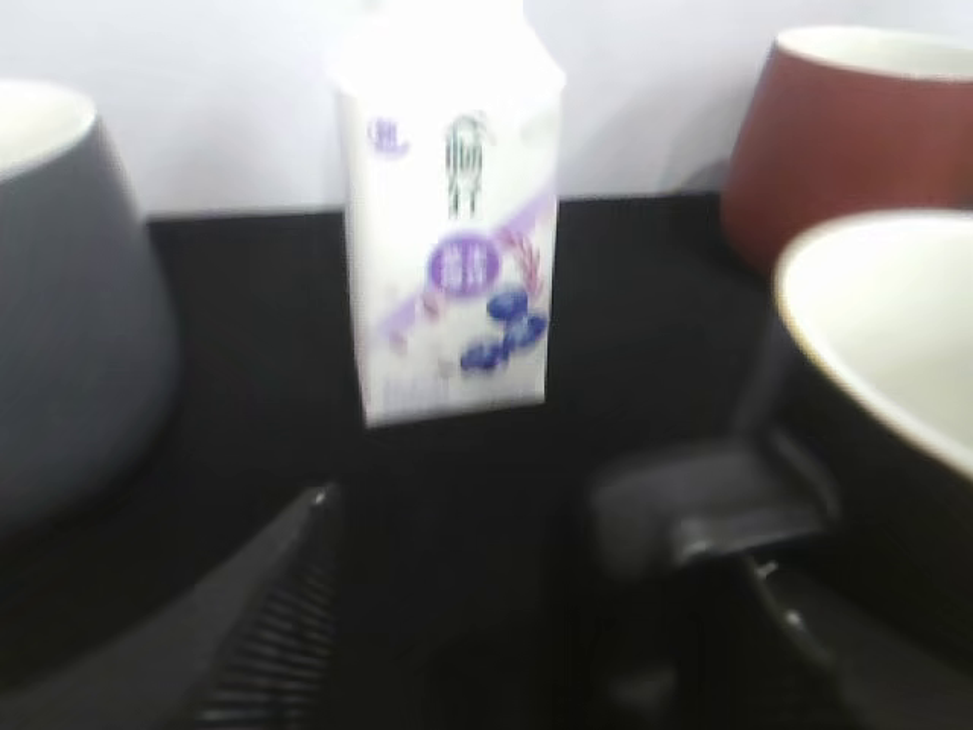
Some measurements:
Relative to the cup, which way is the red mug in the photo: right or left?
1) right
2) left
Answer: 1
Determine whether the red mug is down or up from the cup in the image.
1) up
2) down
Answer: 1
